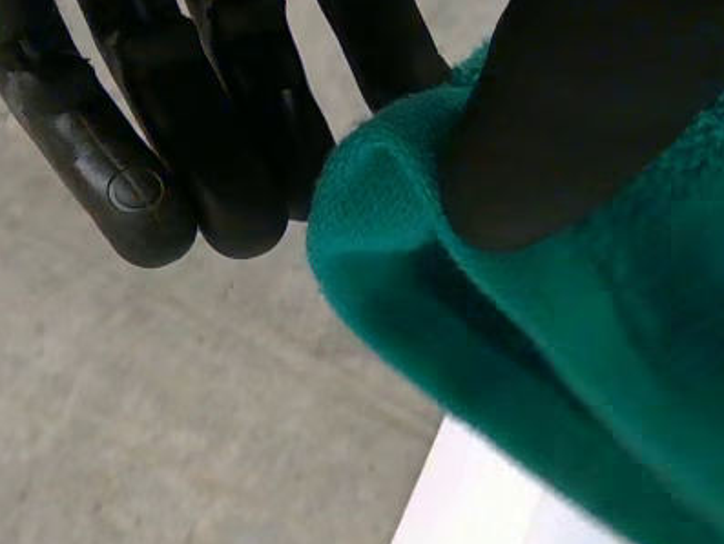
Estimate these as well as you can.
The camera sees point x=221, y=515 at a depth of 0.519 meters.
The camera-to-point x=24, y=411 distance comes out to 0.482 meters.
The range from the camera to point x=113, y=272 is 0.517 meters.
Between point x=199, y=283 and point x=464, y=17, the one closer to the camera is point x=199, y=283.
